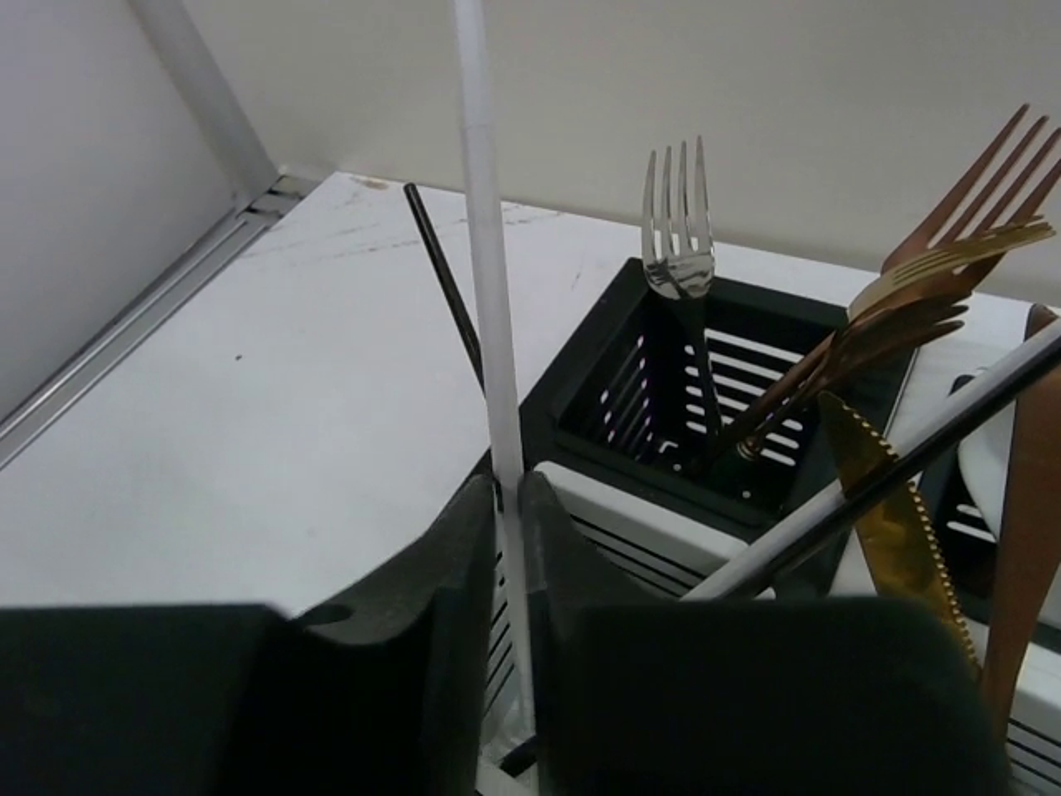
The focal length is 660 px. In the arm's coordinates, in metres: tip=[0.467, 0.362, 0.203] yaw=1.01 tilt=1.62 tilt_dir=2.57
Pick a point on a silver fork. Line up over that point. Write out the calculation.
Silver fork: pixel (680, 274)
Where the gripper would land: (598, 724)
Error right in the image ~ 0.055 m
Error up in the image ~ 0.106 m
Image right, in the arm's axes = (cos(yaw), sin(yaw)) = (cos(1.01), sin(1.01)) = (0.532, 0.847)
Image up, in the arm's axes = (-sin(yaw), cos(yaw)) = (-0.847, 0.532)
Move = error right * image right + error up * image up = 0.055 * (0.532, 0.847) + 0.106 * (-0.847, 0.532) = (-0.061, 0.103) m
Target = tip + move = (0.467, 0.362) + (-0.061, 0.103) = (0.406, 0.465) m
Distance to move = sqrt((-0.061)**2 + 0.103**2) = 0.120 m
Lined up to begin with (within 0.02 m)? 0.120 >= 0.02, so no
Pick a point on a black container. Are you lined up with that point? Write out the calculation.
Black container: pixel (609, 413)
Where the gripper would land: (598, 724)
Error right in the image ~ 0.022 m
Error up in the image ~ 0.079 m
Image right, in the arm's axes = (cos(yaw), sin(yaw)) = (cos(1.01), sin(1.01)) = (0.532, 0.847)
Image up, in the arm's axes = (-sin(yaw), cos(yaw)) = (-0.847, 0.532)
Move = error right * image right + error up * image up = 0.022 * (0.532, 0.847) + 0.079 * (-0.847, 0.532) = (-0.055, 0.061) m
Target = tip + move = (0.467, 0.362) + (-0.055, 0.061) = (0.412, 0.423) m
Distance to move = sqrt((-0.055)**2 + 0.061**2) = 0.082 m
Lined up (within 0.02 m)? 0.082 >= 0.02, so no
